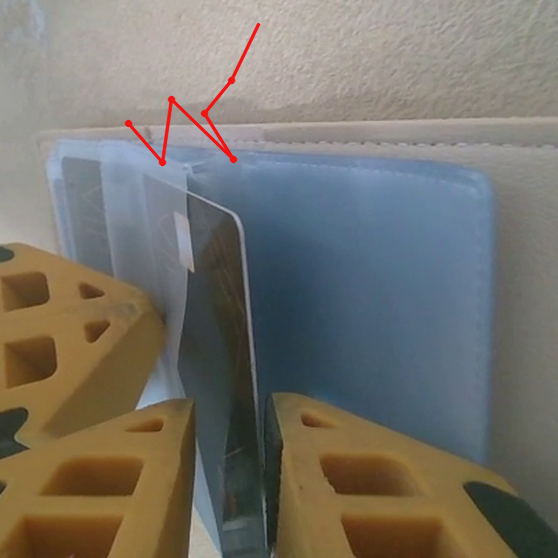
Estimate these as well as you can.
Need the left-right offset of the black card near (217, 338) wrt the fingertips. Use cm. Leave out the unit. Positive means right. -0.3
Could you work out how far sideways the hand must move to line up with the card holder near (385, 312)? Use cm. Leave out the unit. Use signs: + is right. 2.5
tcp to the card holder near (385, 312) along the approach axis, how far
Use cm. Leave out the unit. 0.5
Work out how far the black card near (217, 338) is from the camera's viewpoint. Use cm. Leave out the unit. 10.1
